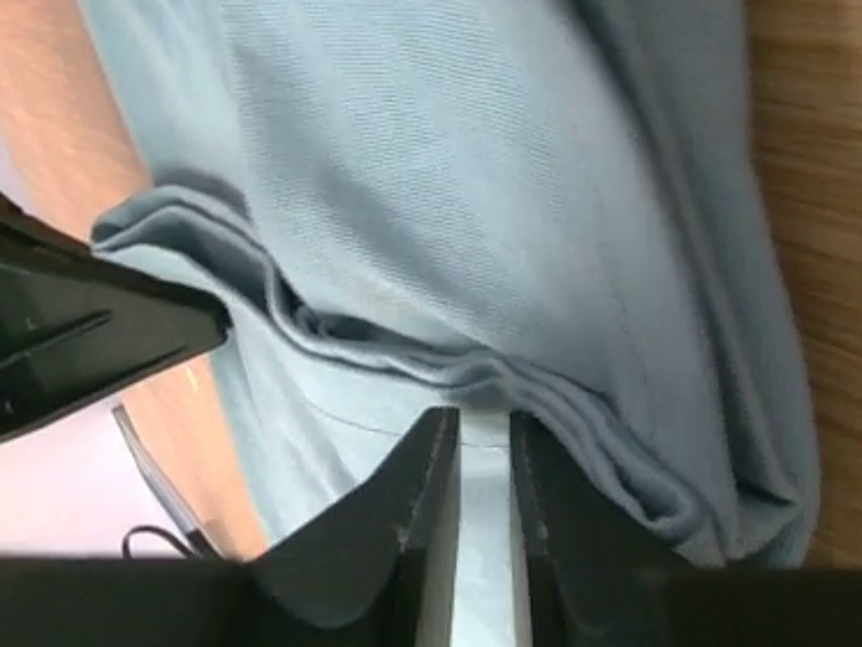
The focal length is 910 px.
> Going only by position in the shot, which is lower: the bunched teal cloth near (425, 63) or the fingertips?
The fingertips.
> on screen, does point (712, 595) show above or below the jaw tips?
Below.
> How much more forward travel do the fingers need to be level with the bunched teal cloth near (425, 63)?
28 millimeters.
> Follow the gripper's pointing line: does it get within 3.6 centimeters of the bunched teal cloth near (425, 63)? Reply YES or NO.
NO.
